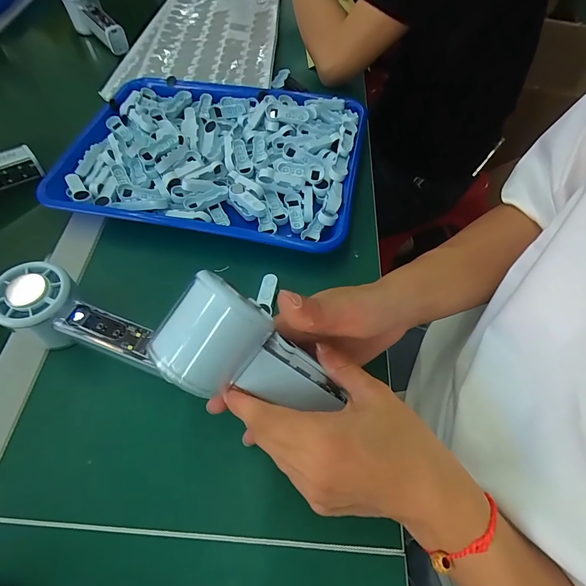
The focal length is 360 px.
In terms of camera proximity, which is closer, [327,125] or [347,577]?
[347,577]

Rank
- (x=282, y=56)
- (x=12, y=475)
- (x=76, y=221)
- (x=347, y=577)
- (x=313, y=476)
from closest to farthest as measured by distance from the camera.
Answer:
1. (x=313, y=476)
2. (x=347, y=577)
3. (x=12, y=475)
4. (x=76, y=221)
5. (x=282, y=56)

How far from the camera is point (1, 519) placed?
0.245 m

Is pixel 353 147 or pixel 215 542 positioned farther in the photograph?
pixel 353 147

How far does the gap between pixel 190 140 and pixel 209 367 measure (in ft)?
1.051

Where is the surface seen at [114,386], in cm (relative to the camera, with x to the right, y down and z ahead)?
(-15.8, 8.3, 31.4)

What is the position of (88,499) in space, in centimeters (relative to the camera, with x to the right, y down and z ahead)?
(-14.8, 15.0, 25.8)

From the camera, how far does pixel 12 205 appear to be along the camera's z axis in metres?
0.420

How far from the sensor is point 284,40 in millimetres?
608

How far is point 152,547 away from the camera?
237 millimetres

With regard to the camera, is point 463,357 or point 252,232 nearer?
point 463,357

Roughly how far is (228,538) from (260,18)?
75.4cm

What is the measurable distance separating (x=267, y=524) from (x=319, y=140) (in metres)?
0.379

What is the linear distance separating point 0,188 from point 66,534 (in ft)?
1.206

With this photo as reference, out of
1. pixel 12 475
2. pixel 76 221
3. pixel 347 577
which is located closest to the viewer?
pixel 347 577

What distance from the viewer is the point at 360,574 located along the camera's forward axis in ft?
0.750

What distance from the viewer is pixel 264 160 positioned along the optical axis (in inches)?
15.70

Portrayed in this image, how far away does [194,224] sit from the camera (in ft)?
1.147

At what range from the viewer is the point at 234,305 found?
0.194m

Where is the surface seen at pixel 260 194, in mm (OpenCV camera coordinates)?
(-35, -108, 388)

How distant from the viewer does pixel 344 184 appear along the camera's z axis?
382 mm

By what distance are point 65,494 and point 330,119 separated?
45.1cm

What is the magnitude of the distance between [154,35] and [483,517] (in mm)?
745
